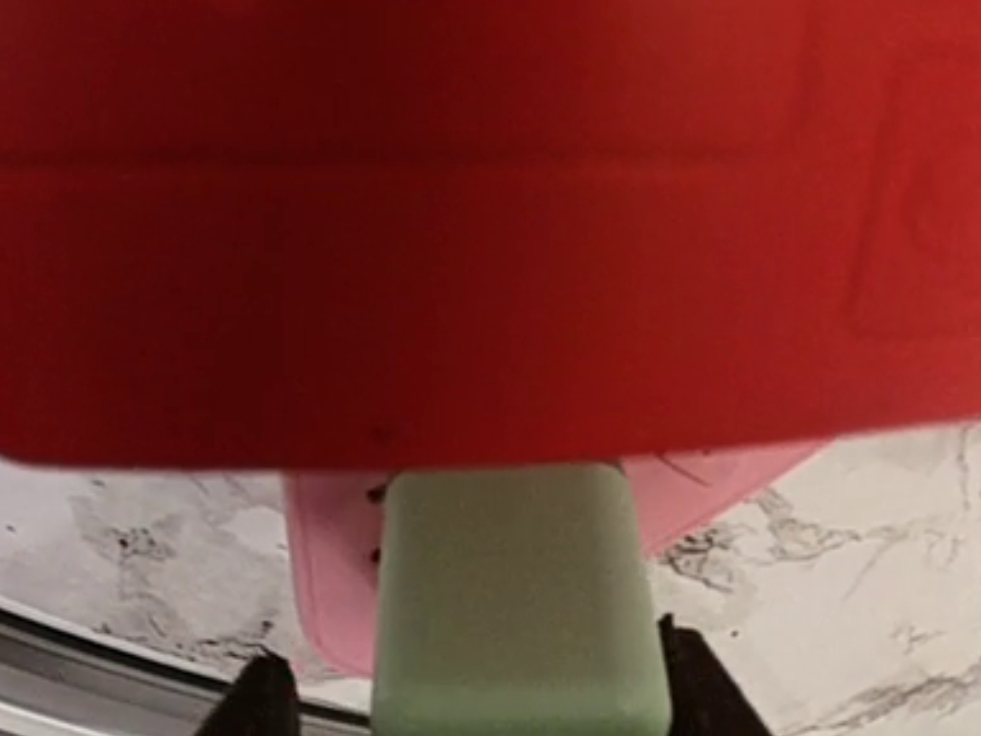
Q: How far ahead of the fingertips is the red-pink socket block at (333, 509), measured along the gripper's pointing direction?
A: The red-pink socket block at (333, 509): 0.9 inches.
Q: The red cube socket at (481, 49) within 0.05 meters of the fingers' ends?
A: no
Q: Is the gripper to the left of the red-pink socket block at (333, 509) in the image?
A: no
